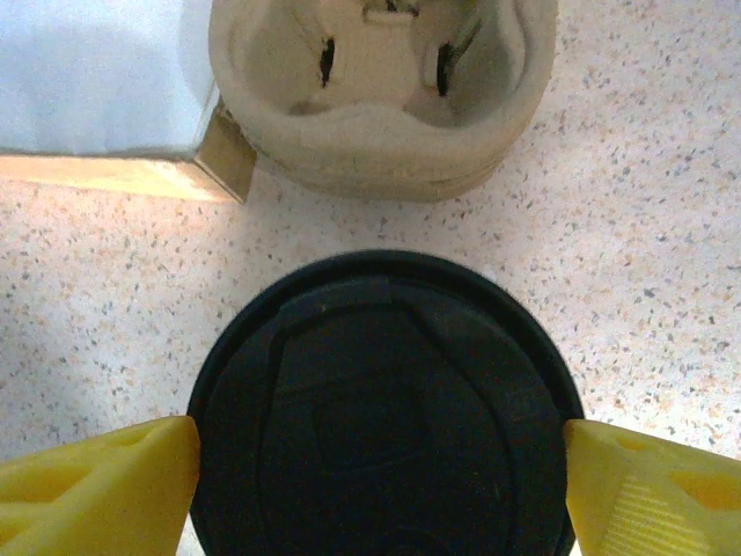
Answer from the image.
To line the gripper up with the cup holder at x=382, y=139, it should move zero centimetres right and five centimetres up.
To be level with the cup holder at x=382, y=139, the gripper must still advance seven centimetres.
